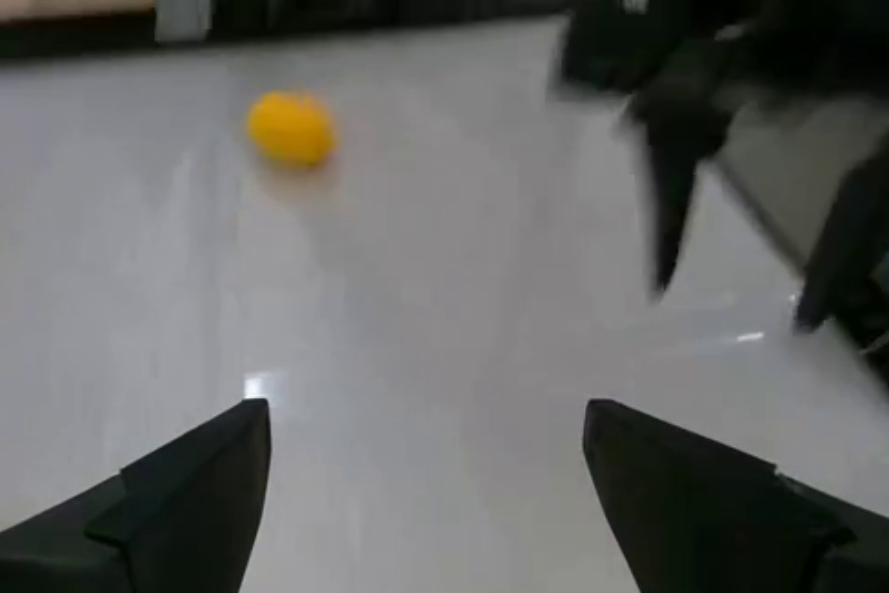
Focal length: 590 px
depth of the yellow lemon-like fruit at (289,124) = 44.1 cm
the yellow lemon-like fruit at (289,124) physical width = 6.4 cm
